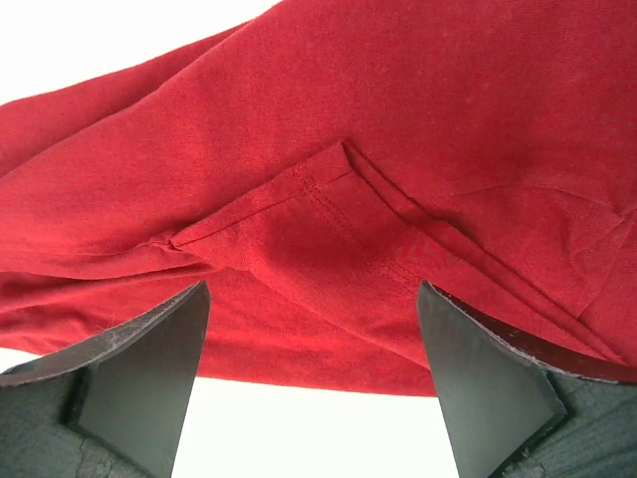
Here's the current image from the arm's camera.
**Estimate the distance between the camera and the surface at [307, 174]. Report lengths in inches. Leave out the unit.**
7.1

**which is deeper the surface at [81, 23] or the surface at [605, 59]**
surface at [81, 23]

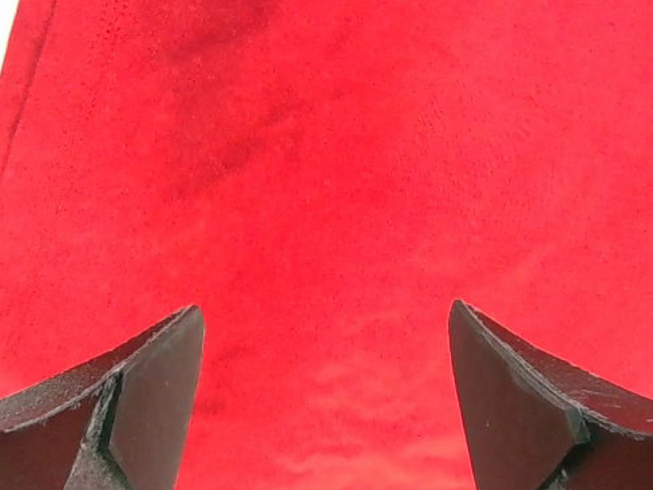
**Estimate the distance between the camera and the surface at [391, 242]. Report lengths in inches. Leave out the unit.**
11.7

**which is deeper the surface at [97, 47] or the surface at [573, 426]**
surface at [97, 47]

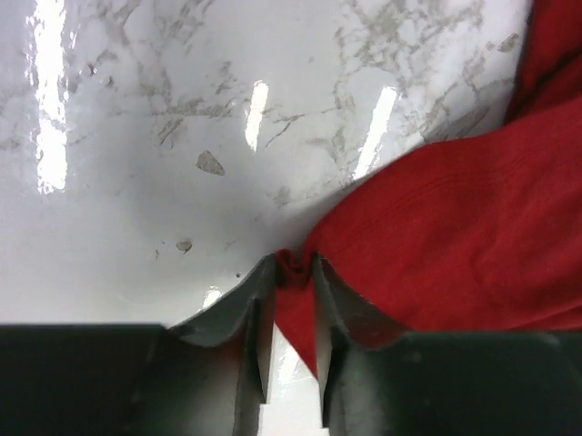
**Estimate the distance between the camera and the surface at [519, 55]. Report lengths in inches. Leave out the unit.**
5.8

**which is deeper the surface at [532, 105] or the surface at [176, 144]**
surface at [532, 105]

